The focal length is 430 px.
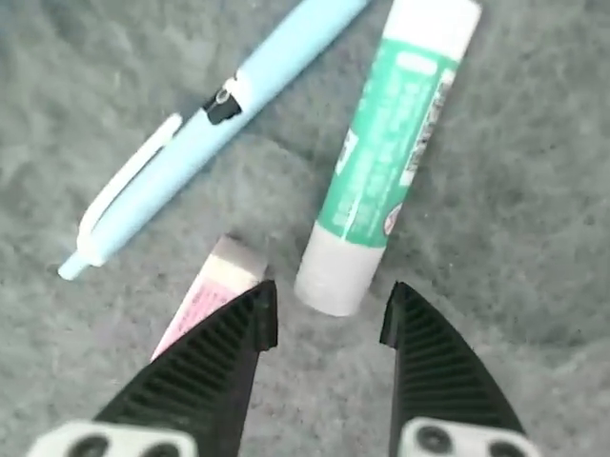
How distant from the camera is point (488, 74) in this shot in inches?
4.55

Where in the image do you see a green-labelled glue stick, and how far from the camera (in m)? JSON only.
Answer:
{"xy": [386, 158], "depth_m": 0.108}

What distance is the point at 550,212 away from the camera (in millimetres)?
128

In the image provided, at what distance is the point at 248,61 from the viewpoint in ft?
0.366

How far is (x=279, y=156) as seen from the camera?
123mm

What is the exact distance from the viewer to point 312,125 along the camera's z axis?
120 mm

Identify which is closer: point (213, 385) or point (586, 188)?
point (213, 385)

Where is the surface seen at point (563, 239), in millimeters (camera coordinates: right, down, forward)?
(76, 3, 131)

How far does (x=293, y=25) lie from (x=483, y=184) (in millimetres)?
69

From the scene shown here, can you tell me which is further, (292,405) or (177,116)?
(292,405)

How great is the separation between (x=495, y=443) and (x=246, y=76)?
9.7 centimetres

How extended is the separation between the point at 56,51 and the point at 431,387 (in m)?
0.124

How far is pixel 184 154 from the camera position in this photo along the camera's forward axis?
11.8cm

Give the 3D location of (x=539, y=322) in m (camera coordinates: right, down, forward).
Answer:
(0.073, 0.030, 0.140)

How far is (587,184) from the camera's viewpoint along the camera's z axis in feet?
0.411

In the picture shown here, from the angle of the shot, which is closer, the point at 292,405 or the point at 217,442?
the point at 217,442

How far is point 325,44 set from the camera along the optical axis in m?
0.111

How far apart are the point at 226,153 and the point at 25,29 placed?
0.060 m
